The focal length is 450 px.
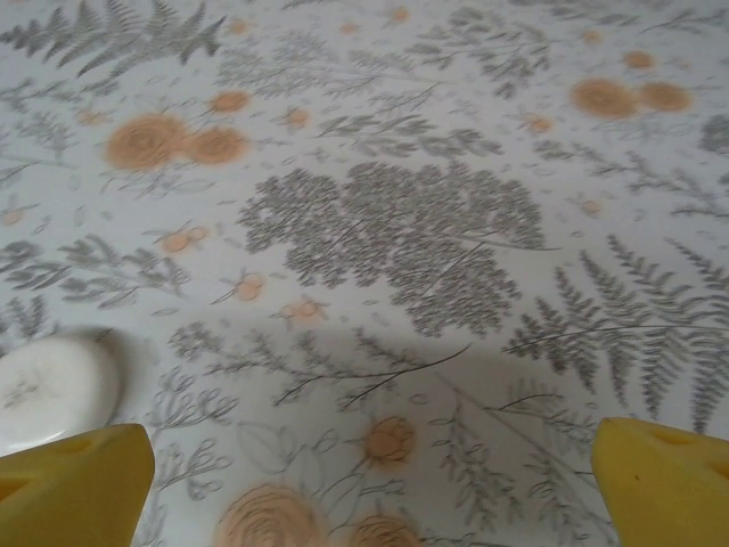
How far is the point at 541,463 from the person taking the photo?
0.561ft

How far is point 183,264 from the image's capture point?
8.45 inches

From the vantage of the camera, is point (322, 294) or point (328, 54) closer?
point (322, 294)

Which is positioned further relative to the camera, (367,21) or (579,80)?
(367,21)

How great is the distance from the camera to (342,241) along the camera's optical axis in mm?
223

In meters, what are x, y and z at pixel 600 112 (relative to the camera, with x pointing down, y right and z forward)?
(-0.101, 0.146, 0.277)

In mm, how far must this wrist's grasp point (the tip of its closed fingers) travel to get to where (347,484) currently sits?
86

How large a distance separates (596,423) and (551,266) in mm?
75

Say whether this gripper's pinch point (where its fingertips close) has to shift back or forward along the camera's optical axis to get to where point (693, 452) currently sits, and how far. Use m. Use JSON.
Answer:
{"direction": "back", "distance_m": 0.020}

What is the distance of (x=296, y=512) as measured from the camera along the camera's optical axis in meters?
0.161

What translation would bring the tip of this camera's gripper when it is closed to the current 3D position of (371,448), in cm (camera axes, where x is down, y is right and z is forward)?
(3.3, 0.0, 8.0)

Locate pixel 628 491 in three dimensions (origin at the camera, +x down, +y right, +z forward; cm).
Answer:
(4.1, 4.9, 8.3)

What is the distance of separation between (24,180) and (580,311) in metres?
0.296

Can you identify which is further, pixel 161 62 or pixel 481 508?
pixel 161 62

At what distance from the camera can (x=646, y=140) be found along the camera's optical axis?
0.264 meters

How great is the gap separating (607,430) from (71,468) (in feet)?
0.322

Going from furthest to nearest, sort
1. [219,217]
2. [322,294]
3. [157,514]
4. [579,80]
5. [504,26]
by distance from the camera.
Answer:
1. [504,26]
2. [579,80]
3. [219,217]
4. [322,294]
5. [157,514]

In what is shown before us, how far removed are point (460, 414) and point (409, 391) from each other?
22 mm

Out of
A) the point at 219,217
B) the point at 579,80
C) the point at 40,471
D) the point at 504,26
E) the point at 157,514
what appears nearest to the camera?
the point at 40,471

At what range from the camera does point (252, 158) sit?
0.824ft

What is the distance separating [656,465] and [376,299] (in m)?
0.141

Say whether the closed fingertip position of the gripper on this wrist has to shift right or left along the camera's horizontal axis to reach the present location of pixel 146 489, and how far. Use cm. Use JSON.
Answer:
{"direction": "left", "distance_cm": 4.8}

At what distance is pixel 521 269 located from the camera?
0.709 ft

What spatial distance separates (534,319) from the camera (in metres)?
0.202

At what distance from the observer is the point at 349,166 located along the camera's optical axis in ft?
0.816

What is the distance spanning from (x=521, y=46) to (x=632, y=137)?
4.10 inches

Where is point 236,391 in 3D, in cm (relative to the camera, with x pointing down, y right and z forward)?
(4.9, -5.4, 18.4)
